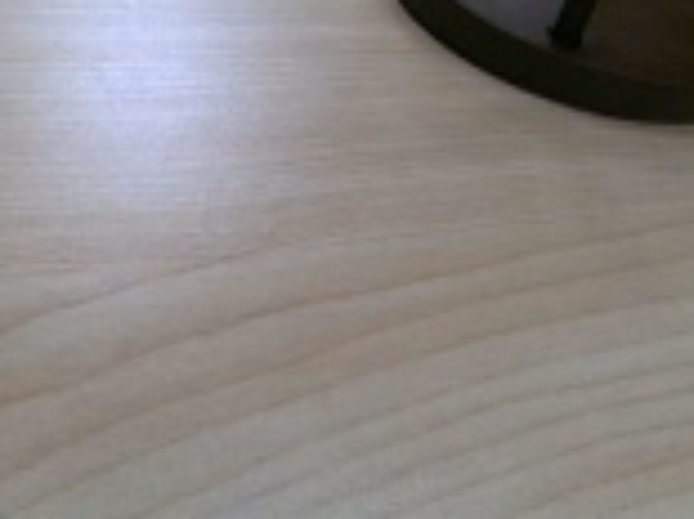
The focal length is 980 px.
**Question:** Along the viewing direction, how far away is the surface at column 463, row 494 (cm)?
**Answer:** 15.2 centimeters

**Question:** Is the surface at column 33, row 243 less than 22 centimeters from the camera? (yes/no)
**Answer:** yes

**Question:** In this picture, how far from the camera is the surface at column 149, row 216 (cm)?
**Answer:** 17.6 centimeters

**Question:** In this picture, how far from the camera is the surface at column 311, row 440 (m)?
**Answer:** 0.151 meters

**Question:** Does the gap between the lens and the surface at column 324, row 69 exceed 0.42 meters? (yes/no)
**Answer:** no

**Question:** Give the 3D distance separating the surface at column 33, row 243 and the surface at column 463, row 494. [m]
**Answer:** 0.082 meters

